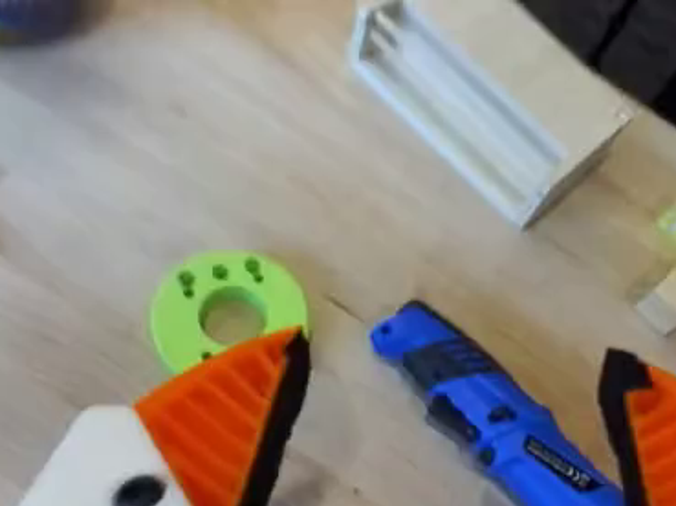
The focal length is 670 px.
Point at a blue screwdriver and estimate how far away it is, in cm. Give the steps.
Position in the image: (510, 461)
Endpoints: (482, 473), (547, 409)
Span in pixels = sqrt((547 - 482)**2 + (473 - 409)**2) = 91 px
Real span ~ 5.4 cm
Distance = focal length * real span / span in pixels = 670 * 5.4 / 91 = 39.8 cm
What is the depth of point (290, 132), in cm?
46.9
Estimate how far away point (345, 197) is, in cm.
46.1
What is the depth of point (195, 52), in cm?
47.2
